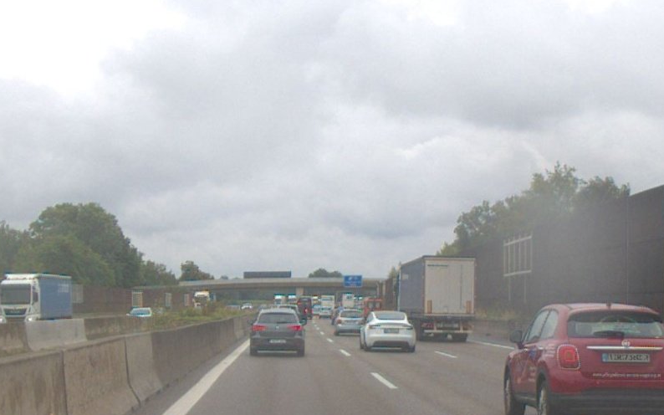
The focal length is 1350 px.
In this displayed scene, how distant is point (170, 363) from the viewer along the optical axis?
26.1m

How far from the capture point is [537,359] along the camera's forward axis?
56.1 feet

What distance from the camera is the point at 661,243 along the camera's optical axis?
175 feet

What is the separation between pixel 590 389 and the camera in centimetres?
1493

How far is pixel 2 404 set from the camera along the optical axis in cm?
1041

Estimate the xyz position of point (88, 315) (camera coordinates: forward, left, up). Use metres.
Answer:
(54.21, 9.84, -4.18)

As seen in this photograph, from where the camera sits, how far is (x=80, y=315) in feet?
172

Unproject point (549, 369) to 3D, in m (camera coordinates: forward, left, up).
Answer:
(16.54, -2.67, -1.90)

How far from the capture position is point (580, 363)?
15.1 m

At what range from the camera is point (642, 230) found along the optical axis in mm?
56230

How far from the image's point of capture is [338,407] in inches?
779

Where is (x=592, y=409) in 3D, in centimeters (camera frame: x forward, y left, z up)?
(1488, -289, -213)
